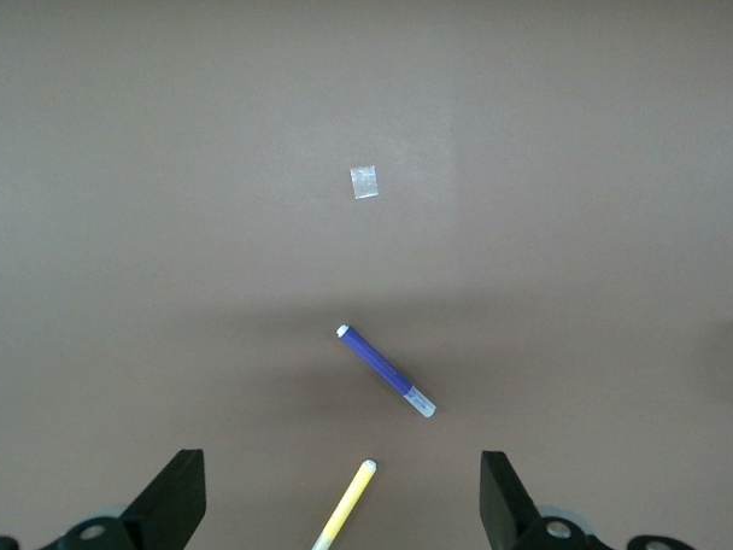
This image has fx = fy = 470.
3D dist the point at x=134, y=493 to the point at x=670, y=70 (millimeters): 708
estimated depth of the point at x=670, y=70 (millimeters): 452
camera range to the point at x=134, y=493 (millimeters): 507
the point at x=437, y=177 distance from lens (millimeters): 466
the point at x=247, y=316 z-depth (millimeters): 484
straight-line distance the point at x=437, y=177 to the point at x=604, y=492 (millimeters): 388
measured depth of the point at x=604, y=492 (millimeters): 501
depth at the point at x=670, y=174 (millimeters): 463
